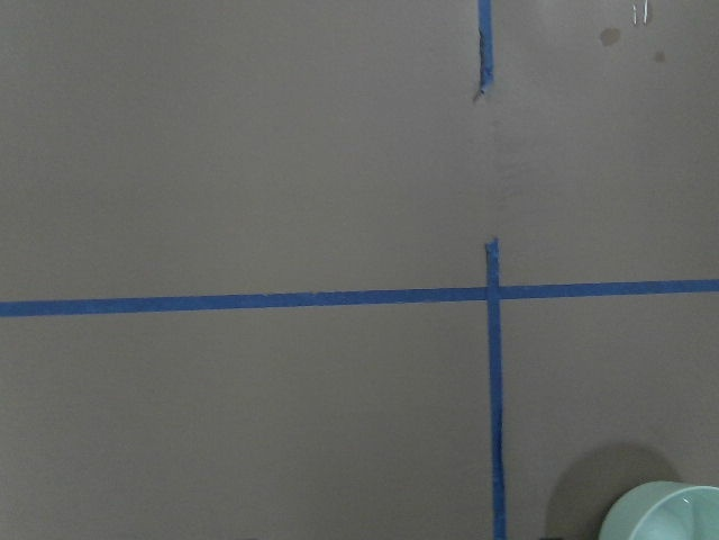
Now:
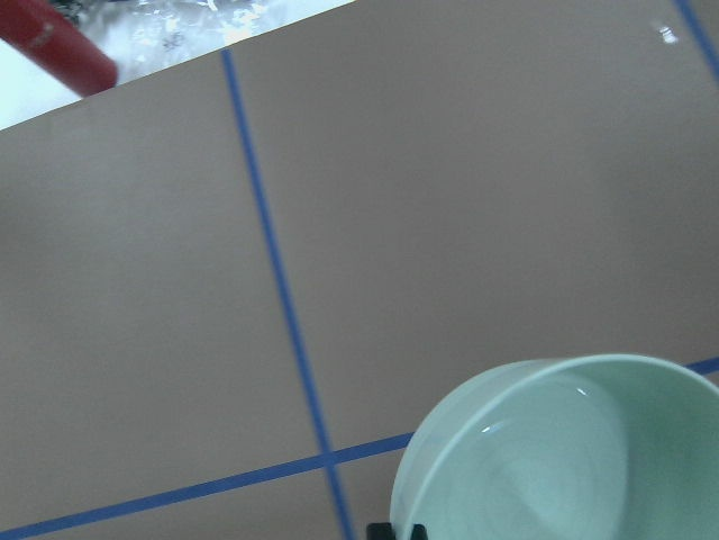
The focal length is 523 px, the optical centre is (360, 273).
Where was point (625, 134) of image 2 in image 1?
[360, 40]
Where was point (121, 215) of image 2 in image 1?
out of view
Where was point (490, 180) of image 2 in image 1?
[203, 40]
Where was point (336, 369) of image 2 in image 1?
out of view
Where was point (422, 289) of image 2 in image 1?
[85, 141]
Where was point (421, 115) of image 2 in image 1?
out of view
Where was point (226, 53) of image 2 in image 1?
out of view
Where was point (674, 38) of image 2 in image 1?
out of view
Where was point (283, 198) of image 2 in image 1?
out of view
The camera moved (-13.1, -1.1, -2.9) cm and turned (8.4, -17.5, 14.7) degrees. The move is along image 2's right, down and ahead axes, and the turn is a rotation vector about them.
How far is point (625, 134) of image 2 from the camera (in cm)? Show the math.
Match in image 1: (360, 40)
Lens distortion: small
With the camera's turn undone = (360, 40) rotated by (-8.4, 17.5, -14.7) degrees = (469, 108)
Parallax in x = 469 - 625 = -156 px
Pixels from centre = 469 - 360 = 109 px
Depth = (focal length * move right - pixels from centre * move ahead) / parallax = (523 * (-13.1) - 109 * (-2.9)) / (-156) = (-6851.3 - (-316.1)) / (-156) = -6535.2 / (-156) = 41.9 cm
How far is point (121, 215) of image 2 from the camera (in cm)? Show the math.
Match in image 1: out of view, so can't triangulate
Depth by eye ~ 49.7 cm
